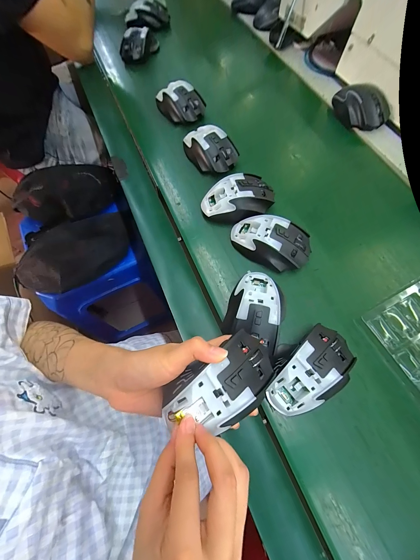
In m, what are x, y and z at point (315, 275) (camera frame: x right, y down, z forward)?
(0.157, -0.007, 0.337)

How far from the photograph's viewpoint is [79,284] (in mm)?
533

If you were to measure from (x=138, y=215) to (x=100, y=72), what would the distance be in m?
0.473

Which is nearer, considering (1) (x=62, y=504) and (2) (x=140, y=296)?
(1) (x=62, y=504)

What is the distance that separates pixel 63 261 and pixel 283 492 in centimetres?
55.8

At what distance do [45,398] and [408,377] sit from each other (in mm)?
438

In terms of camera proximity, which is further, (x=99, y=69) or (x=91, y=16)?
(x=99, y=69)

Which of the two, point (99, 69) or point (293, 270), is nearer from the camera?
point (293, 270)

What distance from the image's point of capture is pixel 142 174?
1.360 feet

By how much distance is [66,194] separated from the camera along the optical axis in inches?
22.74

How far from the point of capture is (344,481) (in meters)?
0.248

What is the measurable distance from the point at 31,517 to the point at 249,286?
0.954ft

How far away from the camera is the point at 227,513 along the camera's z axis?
0.138 meters

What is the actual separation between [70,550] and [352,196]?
0.831 metres

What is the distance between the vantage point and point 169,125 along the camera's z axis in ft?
1.580

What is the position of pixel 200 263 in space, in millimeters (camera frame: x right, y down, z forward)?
(-15, -26, 350)

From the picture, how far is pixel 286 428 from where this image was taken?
0.859 feet

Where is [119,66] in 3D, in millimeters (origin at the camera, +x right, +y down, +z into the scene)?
(-230, -543, 578)

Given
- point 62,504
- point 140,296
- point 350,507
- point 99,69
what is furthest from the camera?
point 140,296

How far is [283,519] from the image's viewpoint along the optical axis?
22.6 cm

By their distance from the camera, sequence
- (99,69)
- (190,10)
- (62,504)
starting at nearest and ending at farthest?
1. (62,504)
2. (99,69)
3. (190,10)

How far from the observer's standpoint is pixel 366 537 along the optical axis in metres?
0.228

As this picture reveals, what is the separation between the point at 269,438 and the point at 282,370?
0.082 m
